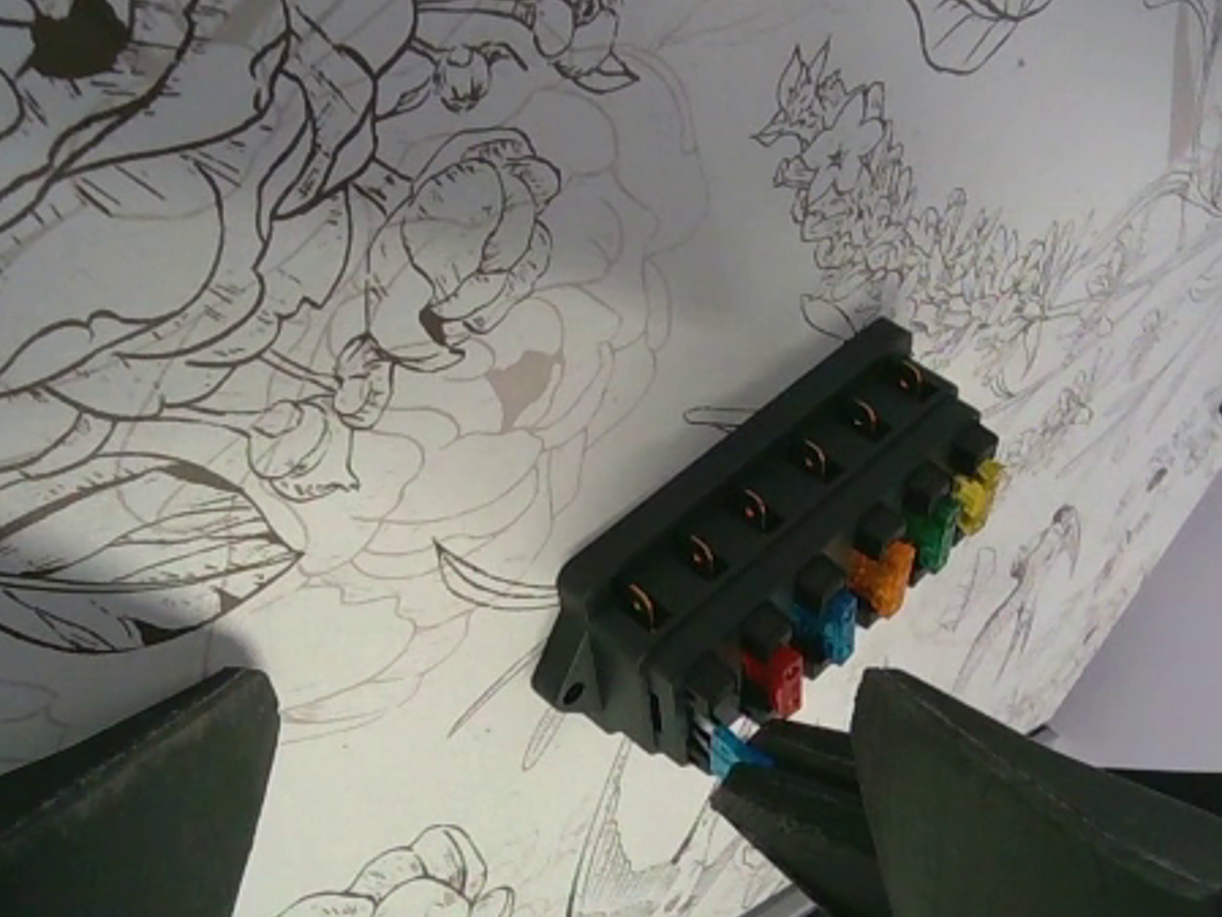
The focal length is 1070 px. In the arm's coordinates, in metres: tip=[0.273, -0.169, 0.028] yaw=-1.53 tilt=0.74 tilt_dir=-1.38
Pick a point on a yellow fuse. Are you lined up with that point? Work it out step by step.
Yellow fuse: pixel (975, 493)
Going straight down, the gripper lands at: (403, 584)
Gap right in the picture ~ 0.118 m
Gap up in the picture ~ -0.029 m (measured parallel to the ground, though from here the point appears above the landing spot)
Picture right, in the arm's axes = (cos(yaw), sin(yaw)) = (cos(-1.53), sin(-1.53)) = (0.041, -0.999)
Picture up, in the arm's axes = (-sin(yaw), cos(yaw)) = (0.999, 0.041)
Move = gap right * picture right + gap up * picture up = 0.118 * (0.041, -0.999) + (-0.029) * (0.999, 0.041) = (-0.024, -0.119) m
New position = tip + move = (0.273, -0.169) + (-0.024, -0.119) = (0.249, -0.288) m
Distance to move = sqrt((-0.024)**2 + (-0.119)**2) = 0.121 m
Lined up (within 0.02 m)? 0.121 >= 0.02, so no
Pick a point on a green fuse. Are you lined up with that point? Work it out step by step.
Green fuse: pixel (932, 529)
Going straight down, the gripper lands at: (403, 584)
Gap right in the picture ~ 0.105 m
Gap up in the picture ~ -0.032 m (measured parallel to the ground, though from here the point appears above the landing spot)
Picture right, in the arm's axes = (cos(yaw), sin(yaw)) = (cos(-1.53), sin(-1.53)) = (0.041, -0.999)
Picture up, in the arm's axes = (-sin(yaw), cos(yaw)) = (0.999, 0.041)
Move = gap right * picture right + gap up * picture up = 0.105 * (0.041, -0.999) + (-0.032) * (0.999, 0.041) = (-0.028, -0.106) m
New position = tip + move = (0.273, -0.169) + (-0.028, -0.106) = (0.245, -0.275) m
Distance to move = sqrt((-0.028)**2 + (-0.106)**2) = 0.110 m
Lined up (within 0.02 m)? 0.110 >= 0.02, so no
